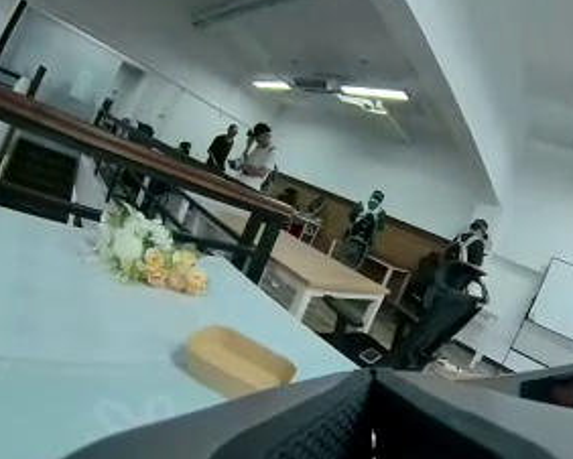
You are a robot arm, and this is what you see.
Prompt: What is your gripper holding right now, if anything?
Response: My gripper doesn't appear to be holding anything.

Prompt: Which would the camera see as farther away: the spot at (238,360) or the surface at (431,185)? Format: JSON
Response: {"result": "surface at (431,185)"}

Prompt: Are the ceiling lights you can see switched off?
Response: No, the ceiling lights are on.

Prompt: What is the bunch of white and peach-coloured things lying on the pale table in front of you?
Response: A bouquet of flowers

